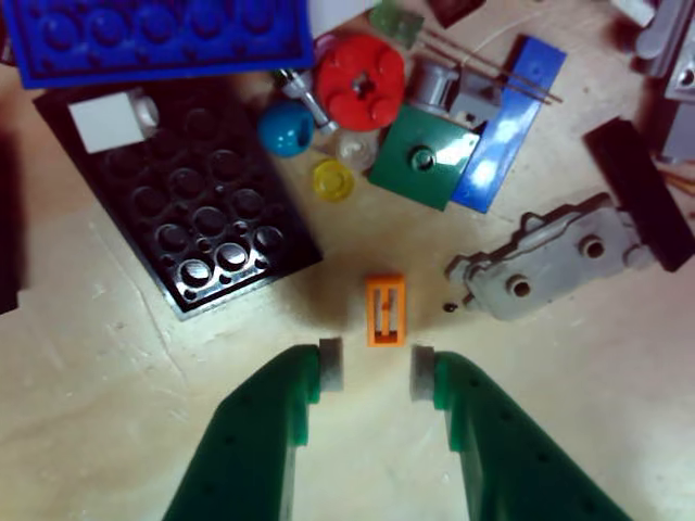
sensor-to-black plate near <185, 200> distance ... 0.10 m
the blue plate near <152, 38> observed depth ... 0.08 m
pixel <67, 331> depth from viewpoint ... 0.12 m
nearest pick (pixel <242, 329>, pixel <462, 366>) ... Pixel <462, 366>
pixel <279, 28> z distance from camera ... 0.09 m
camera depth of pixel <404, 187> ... 0.10 m
